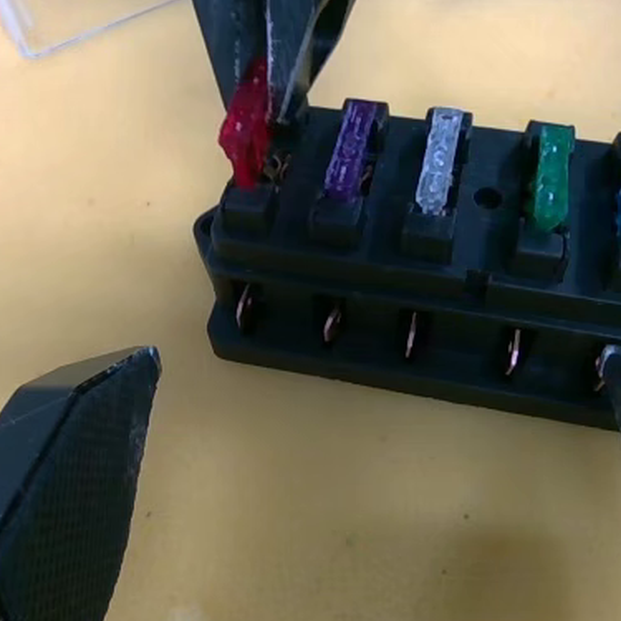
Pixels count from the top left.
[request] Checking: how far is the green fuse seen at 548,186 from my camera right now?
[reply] 104mm
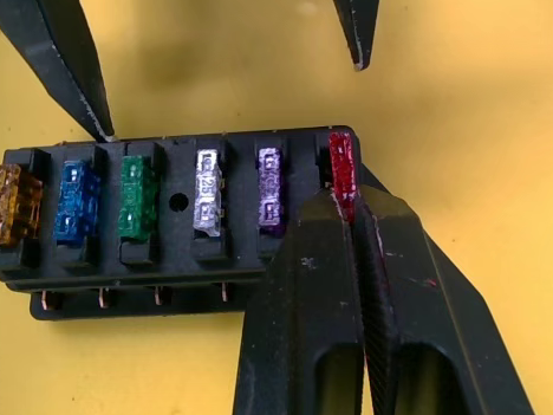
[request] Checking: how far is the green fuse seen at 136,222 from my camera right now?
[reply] 104mm
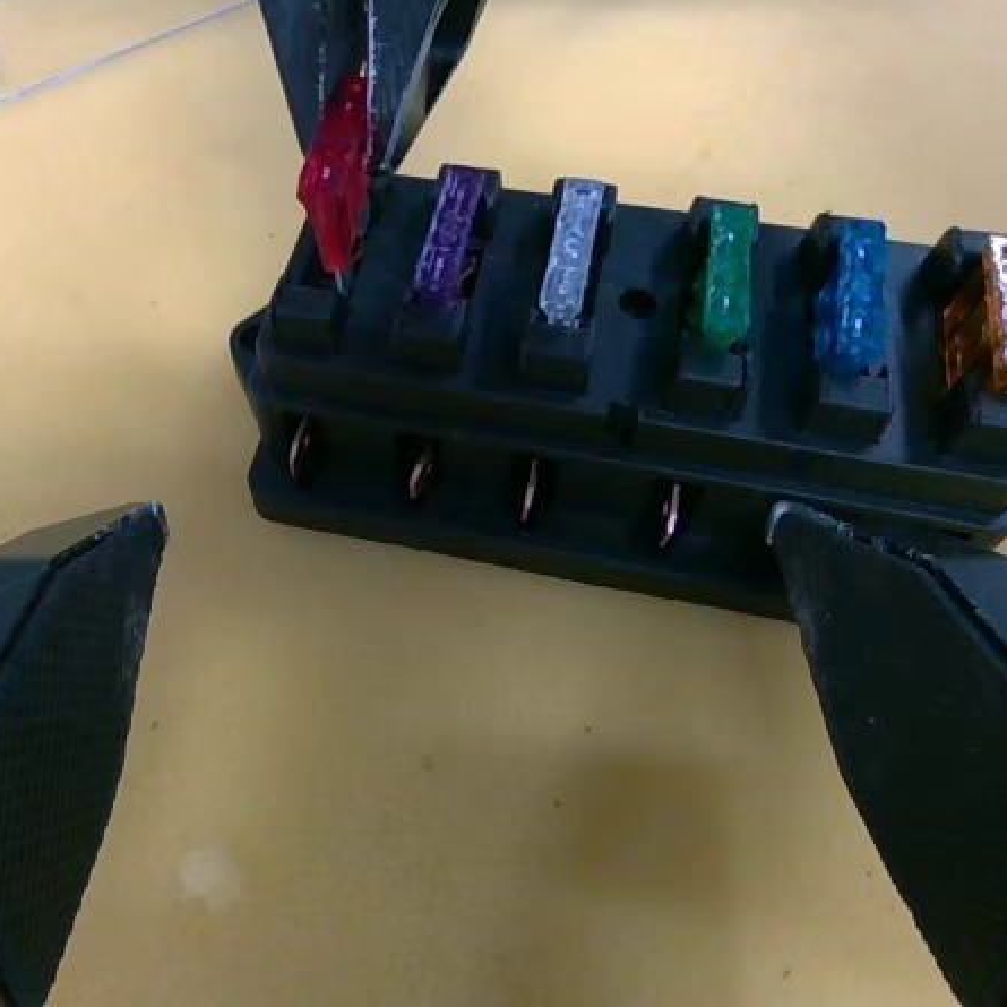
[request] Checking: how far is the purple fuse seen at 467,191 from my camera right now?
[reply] 110mm
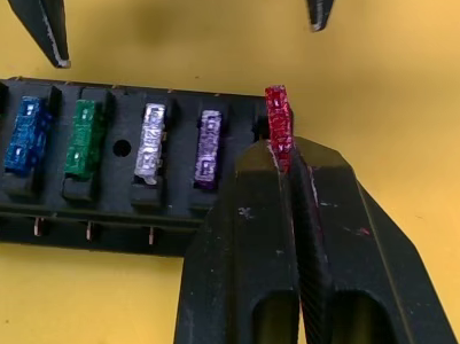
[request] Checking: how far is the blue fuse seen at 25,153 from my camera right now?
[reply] 110mm
